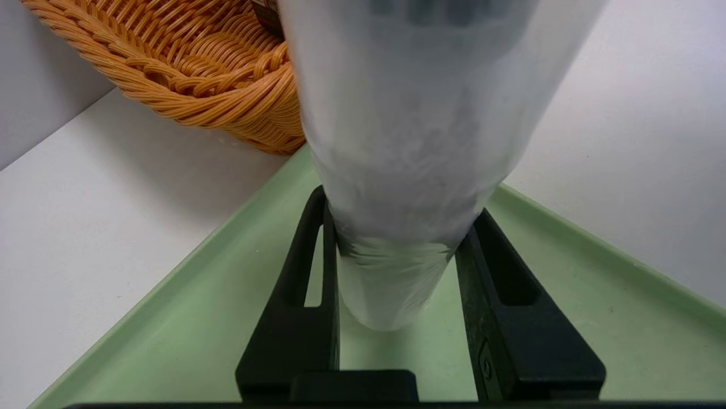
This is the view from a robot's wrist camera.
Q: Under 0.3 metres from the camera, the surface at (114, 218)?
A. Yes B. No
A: A
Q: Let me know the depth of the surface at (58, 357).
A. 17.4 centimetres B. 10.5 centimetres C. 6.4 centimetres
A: A
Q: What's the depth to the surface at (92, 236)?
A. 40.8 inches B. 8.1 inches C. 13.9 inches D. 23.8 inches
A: B
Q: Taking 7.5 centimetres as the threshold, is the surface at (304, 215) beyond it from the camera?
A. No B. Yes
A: B
